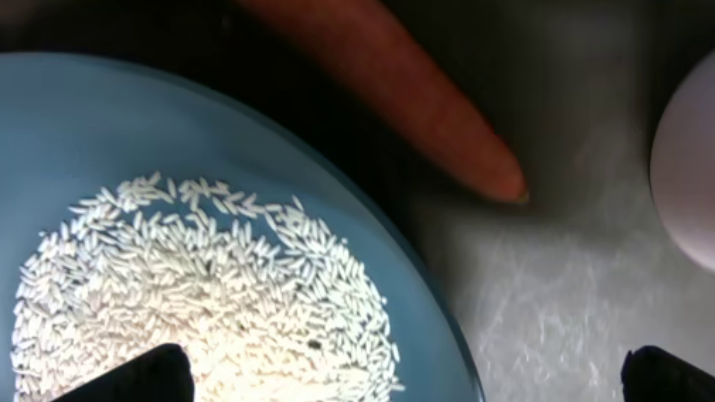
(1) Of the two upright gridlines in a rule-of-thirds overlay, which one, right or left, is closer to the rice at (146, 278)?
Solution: left
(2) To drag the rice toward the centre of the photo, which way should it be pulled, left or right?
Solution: right
